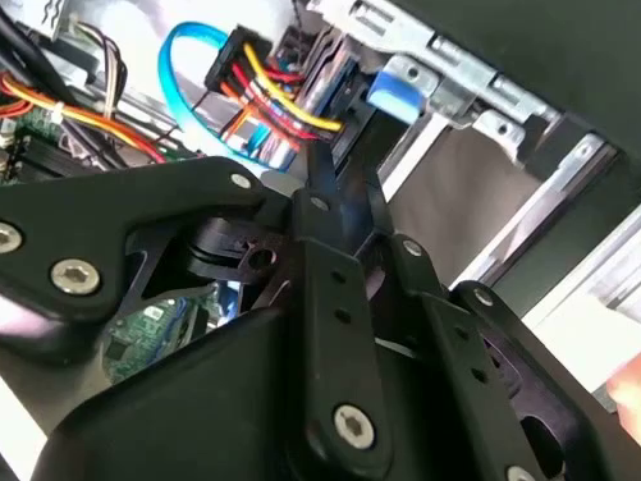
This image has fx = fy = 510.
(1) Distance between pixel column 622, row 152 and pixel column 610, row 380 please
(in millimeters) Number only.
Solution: 401
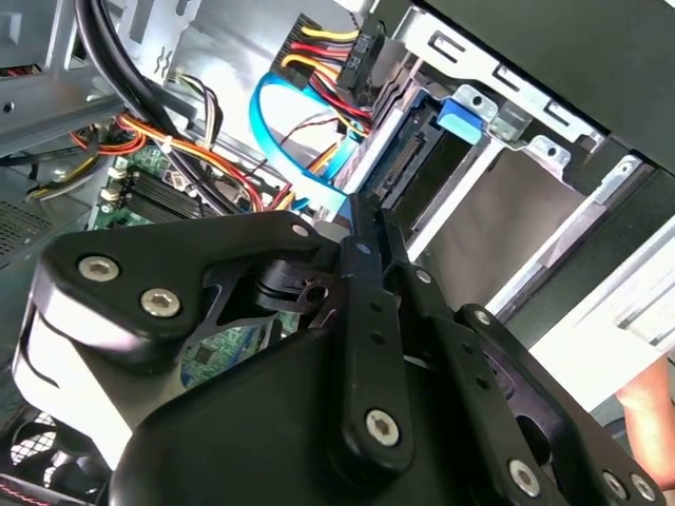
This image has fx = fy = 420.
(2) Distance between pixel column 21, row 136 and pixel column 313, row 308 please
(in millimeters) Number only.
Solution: 183
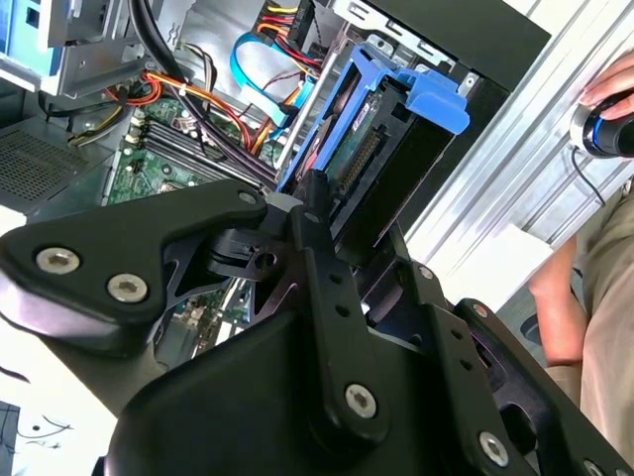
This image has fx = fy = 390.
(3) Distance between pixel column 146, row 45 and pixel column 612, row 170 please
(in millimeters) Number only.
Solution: 488
